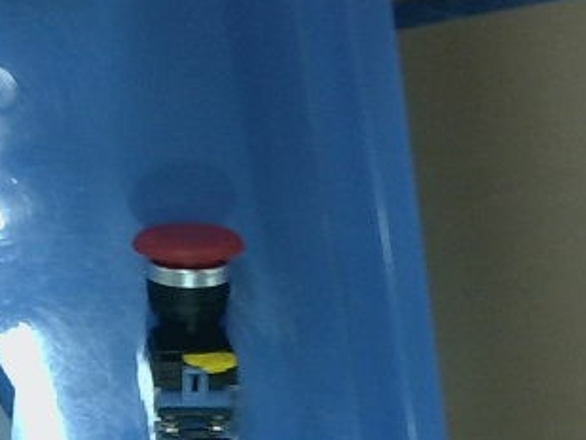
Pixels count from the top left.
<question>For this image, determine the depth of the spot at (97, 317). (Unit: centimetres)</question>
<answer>~31.8 centimetres</answer>
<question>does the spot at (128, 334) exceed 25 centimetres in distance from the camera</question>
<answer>yes</answer>
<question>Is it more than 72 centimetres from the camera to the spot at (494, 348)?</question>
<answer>no</answer>
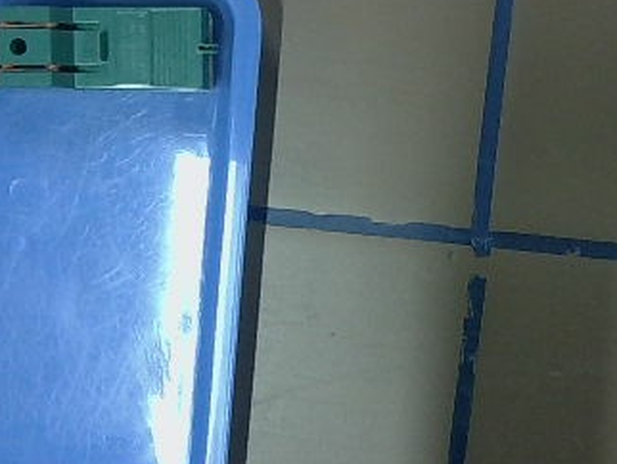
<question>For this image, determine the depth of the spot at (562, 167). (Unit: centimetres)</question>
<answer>~48.8 centimetres</answer>
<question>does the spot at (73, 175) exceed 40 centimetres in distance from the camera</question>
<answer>yes</answer>
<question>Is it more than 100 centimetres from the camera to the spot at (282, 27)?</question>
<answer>no</answer>
